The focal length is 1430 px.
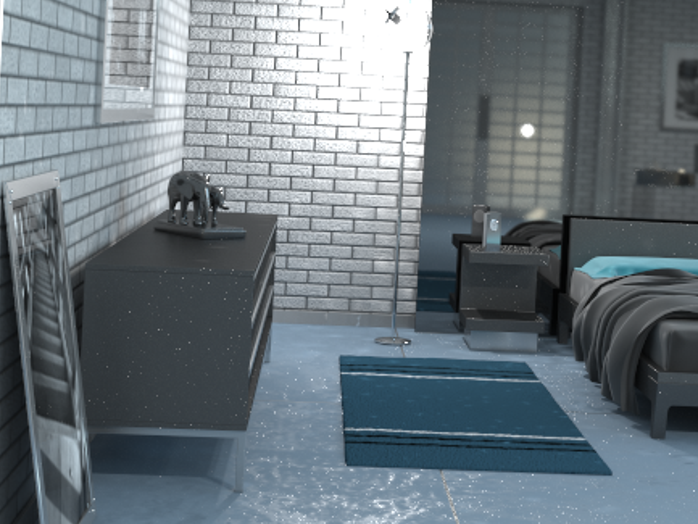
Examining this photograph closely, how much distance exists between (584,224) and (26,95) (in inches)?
175

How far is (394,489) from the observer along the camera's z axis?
4.59 meters

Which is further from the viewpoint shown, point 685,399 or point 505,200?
point 505,200

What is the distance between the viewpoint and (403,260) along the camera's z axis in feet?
25.8

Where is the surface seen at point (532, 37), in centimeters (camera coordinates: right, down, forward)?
(99, -120, 758)

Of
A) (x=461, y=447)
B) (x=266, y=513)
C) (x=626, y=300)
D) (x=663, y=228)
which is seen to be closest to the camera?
(x=266, y=513)

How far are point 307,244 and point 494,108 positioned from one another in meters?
1.26

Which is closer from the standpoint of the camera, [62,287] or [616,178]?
[62,287]

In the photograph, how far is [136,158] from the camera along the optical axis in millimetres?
5843

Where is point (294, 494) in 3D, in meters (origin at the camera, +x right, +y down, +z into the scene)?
(-0.17, 0.71, 4.49)

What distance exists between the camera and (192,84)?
7.73 meters

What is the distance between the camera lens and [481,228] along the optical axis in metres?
7.69

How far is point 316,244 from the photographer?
25.7 feet

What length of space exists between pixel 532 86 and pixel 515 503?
11.8 ft

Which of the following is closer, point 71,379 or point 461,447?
point 71,379

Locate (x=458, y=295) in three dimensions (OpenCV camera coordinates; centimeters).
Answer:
(59, 18, 773)

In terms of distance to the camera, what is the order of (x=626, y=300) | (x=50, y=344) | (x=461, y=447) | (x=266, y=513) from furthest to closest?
1. (x=626, y=300)
2. (x=461, y=447)
3. (x=266, y=513)
4. (x=50, y=344)

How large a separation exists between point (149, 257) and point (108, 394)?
1.54 feet

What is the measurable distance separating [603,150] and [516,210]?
572mm

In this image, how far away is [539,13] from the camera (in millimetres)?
7574

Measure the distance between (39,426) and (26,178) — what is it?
0.62 meters

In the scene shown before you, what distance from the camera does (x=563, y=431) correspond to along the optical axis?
548 centimetres

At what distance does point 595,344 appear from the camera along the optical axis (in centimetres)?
617
